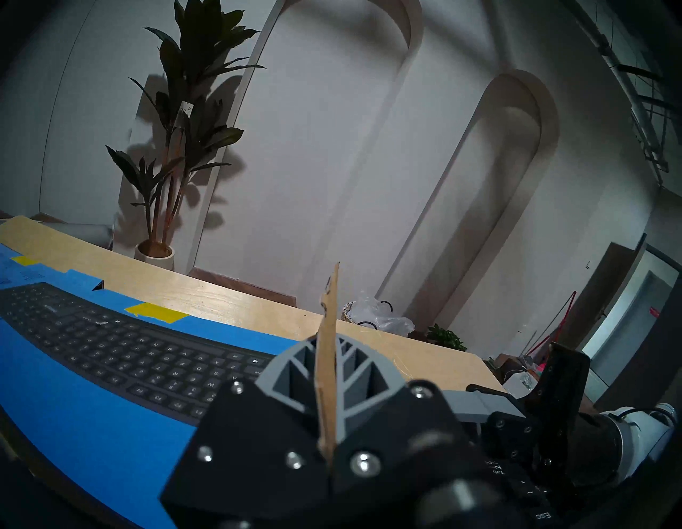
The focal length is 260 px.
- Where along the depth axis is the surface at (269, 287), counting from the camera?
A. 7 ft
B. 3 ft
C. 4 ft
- A
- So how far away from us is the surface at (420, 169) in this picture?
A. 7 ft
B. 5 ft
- B
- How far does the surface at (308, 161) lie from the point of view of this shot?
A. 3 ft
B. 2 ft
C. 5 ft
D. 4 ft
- C
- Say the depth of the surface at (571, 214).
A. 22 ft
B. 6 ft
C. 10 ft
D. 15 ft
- B
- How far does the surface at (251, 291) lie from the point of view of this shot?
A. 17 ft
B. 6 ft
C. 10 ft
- B
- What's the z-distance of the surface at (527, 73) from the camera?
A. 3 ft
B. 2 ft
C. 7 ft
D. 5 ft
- D
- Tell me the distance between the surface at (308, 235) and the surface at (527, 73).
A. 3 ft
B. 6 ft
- B
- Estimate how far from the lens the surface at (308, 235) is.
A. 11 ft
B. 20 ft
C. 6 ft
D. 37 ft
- C
